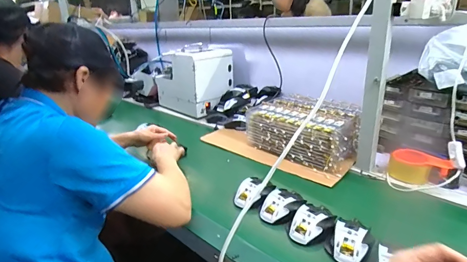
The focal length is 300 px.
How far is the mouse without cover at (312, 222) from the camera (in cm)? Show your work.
Endpoints: (323, 206), (299, 244)
Actual span ≈ 9.1 cm
Span in pixels = sqrt((323 - 299)^2 + (244 - 206)^2) = 45 px
Depth = focal length * actual span / span in pixels = 300 * 9.1 / 45 = 60.7 cm
